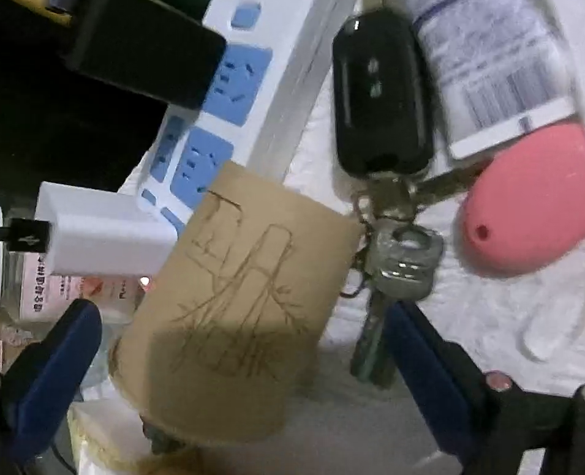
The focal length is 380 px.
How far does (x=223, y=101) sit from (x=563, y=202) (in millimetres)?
137

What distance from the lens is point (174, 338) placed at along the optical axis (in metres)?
0.11

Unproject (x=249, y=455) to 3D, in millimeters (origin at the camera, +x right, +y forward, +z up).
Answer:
(-18, 168, -111)

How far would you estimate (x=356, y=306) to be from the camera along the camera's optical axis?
0.14 meters

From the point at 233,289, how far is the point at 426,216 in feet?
0.23

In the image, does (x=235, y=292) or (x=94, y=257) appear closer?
(x=235, y=292)

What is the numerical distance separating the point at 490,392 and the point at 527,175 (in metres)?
0.06

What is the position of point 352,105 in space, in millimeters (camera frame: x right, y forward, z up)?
(22, 128, 47)

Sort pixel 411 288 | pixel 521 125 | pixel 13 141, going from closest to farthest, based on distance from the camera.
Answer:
pixel 521 125 < pixel 411 288 < pixel 13 141

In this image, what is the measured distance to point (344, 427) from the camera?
0.14 meters

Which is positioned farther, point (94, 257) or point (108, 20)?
point (94, 257)

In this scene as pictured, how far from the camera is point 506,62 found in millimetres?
95

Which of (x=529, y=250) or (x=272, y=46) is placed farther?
(x=272, y=46)

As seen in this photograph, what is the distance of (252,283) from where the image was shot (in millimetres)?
109

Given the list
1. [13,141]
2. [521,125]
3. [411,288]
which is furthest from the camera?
[13,141]

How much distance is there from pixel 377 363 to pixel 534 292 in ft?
0.20

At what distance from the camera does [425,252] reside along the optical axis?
4.88 inches

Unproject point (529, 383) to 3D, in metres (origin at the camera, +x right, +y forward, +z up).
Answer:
(0.078, 0.099, -0.049)

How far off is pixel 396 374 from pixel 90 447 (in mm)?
174

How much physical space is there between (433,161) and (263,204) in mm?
58

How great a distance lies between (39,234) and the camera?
0.426 feet

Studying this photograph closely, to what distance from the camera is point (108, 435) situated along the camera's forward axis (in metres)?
0.18

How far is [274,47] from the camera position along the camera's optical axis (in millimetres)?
140
